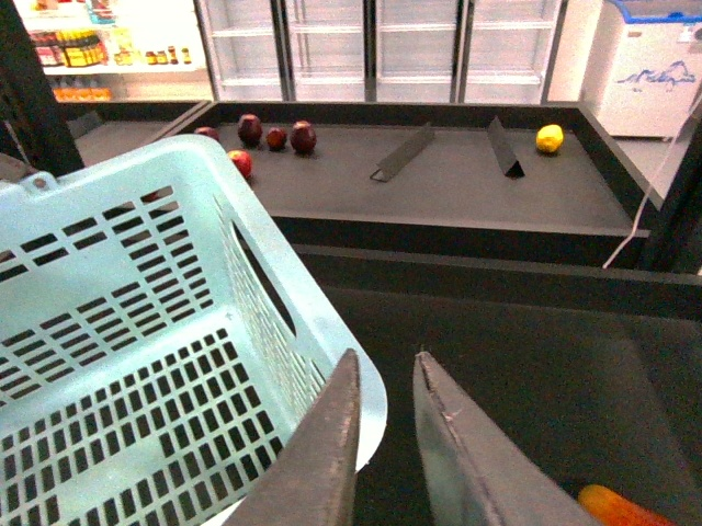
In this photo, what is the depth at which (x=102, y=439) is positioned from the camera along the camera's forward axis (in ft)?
1.358

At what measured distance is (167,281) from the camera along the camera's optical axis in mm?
432

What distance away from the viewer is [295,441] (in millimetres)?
69

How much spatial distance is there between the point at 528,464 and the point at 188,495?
1.336 feet

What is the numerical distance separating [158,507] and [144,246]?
23.0 centimetres

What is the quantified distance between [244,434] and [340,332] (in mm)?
240

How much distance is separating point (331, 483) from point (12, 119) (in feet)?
2.854

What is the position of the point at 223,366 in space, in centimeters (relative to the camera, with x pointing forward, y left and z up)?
(46.6, 13.7, -10.5)

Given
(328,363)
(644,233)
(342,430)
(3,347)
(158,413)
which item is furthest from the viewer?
(644,233)

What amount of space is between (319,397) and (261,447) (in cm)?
38.5

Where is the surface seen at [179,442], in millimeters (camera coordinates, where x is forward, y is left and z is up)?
(421, 167, -169)

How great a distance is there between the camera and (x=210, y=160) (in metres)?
0.354

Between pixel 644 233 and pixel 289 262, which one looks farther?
pixel 644 233

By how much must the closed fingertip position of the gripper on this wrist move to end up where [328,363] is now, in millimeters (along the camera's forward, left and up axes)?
(137, 20, -29)

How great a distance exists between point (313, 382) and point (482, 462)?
0.767 ft

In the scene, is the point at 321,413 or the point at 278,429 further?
the point at 278,429

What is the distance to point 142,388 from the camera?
1.461 ft

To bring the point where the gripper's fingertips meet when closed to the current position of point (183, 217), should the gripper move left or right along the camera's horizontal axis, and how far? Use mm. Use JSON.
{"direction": "left", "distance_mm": 158}

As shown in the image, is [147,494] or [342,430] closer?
[342,430]

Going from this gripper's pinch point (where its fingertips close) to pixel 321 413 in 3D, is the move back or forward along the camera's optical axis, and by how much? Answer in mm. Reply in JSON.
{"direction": "back", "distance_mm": 25}

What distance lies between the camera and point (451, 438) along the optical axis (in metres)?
0.072

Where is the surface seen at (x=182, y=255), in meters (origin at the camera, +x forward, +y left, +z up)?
(0.411, 0.159, 0.012)

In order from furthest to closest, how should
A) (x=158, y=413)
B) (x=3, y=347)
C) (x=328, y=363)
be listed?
1. (x=158, y=413)
2. (x=3, y=347)
3. (x=328, y=363)

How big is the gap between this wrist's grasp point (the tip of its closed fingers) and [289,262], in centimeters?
18.9

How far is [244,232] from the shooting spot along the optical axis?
30.8 cm

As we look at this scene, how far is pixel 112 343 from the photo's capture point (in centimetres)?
43.5

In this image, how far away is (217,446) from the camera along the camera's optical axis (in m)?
0.421
